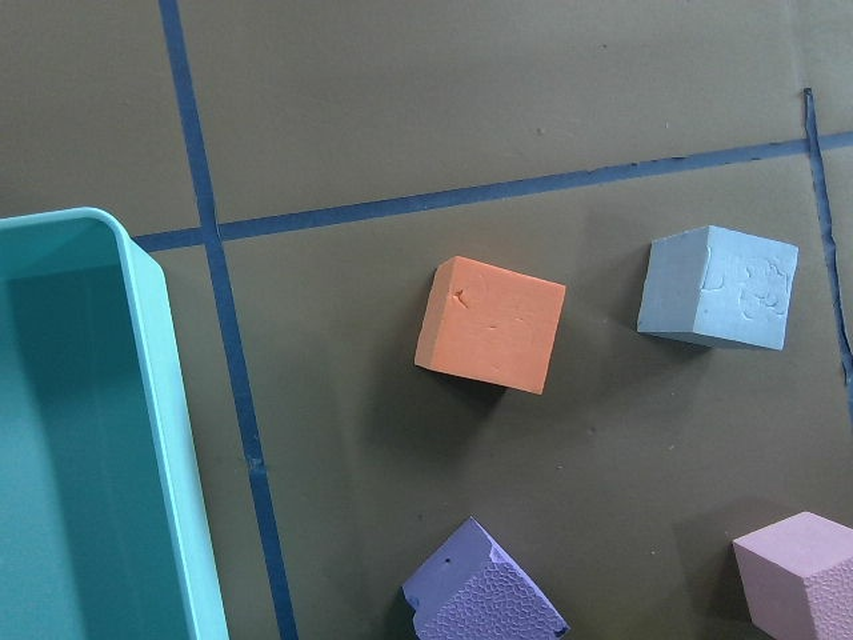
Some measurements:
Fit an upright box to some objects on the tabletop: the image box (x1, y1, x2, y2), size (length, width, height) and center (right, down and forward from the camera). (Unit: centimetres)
- orange foam block: [415, 256, 565, 393]; [6.5, 5.9, 5.9]; [3.1, 0.3, 35.0] cm
- light blue foam block: [637, 225, 798, 349]; [6.4, 6.2, 5.9]; [17.2, -1.6, 37.7] cm

